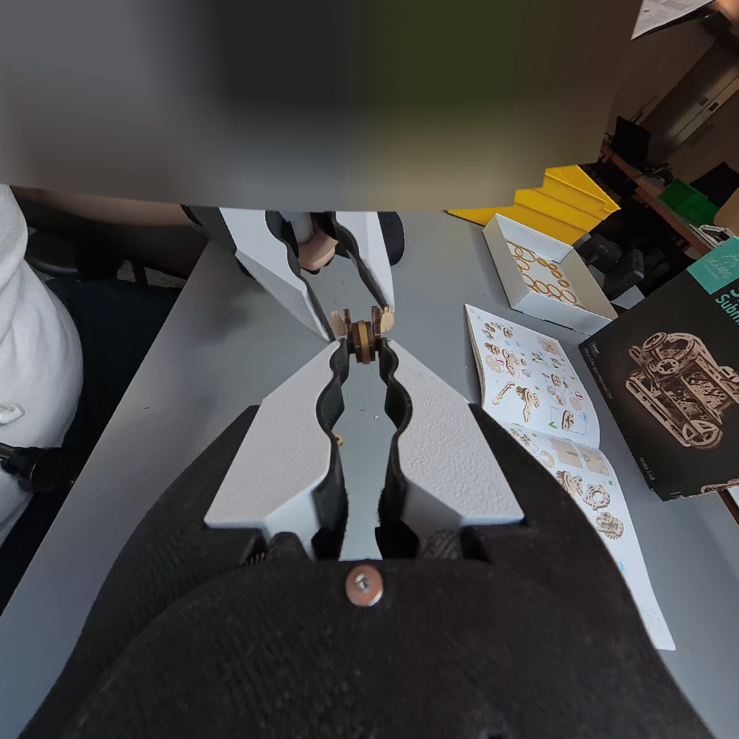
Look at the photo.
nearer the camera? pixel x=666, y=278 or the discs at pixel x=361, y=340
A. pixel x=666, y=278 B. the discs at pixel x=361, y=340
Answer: B
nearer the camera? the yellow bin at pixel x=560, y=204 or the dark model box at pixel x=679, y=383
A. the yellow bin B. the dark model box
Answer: B
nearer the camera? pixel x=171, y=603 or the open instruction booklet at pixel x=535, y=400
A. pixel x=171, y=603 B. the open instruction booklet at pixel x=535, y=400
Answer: A
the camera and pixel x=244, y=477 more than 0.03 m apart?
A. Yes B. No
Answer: A
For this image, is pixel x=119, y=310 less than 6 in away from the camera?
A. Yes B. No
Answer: B
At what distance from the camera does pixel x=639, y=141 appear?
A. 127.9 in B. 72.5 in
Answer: B
